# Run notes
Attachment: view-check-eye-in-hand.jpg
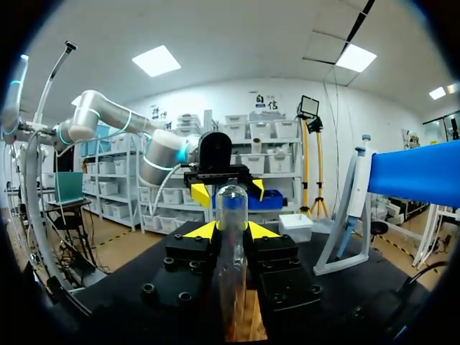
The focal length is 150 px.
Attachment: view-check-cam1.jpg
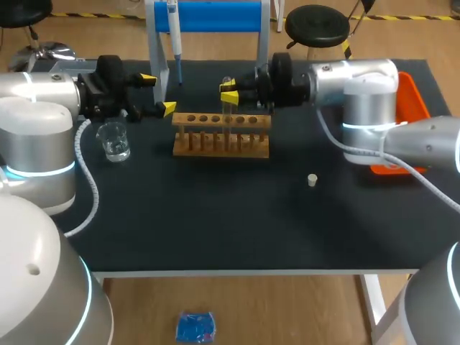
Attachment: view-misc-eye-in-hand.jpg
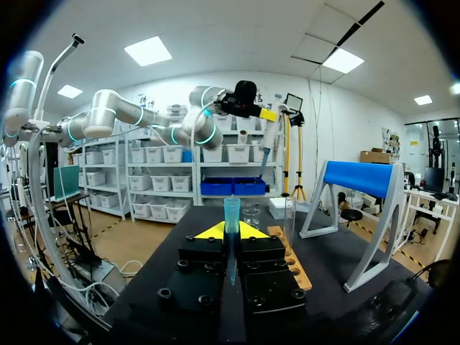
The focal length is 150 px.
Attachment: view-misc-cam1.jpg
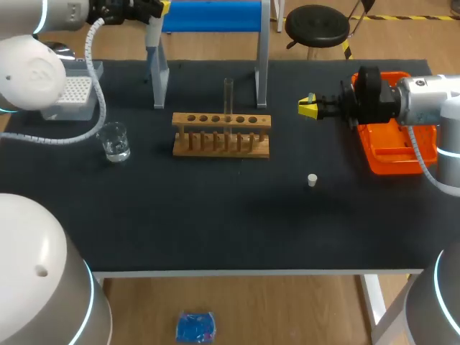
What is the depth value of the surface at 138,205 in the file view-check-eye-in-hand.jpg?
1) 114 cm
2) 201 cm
2
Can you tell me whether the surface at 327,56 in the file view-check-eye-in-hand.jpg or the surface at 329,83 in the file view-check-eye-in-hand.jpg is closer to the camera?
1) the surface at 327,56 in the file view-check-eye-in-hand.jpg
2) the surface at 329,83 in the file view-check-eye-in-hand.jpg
1
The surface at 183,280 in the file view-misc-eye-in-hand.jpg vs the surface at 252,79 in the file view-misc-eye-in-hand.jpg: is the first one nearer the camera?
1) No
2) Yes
2
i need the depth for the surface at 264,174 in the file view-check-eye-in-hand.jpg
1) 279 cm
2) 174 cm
2
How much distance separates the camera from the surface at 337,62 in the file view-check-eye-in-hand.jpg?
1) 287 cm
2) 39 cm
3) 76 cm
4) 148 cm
4
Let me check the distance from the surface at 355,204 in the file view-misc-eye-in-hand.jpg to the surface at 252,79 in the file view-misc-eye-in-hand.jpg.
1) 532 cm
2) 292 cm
2
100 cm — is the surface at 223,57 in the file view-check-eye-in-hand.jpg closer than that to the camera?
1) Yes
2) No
2
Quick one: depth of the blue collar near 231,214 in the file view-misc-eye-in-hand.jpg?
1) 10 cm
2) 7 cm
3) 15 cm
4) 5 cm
1
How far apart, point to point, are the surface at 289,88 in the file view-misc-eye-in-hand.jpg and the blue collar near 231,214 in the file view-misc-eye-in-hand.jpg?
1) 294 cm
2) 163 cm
1
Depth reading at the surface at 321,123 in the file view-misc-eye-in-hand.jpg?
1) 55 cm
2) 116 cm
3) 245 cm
3
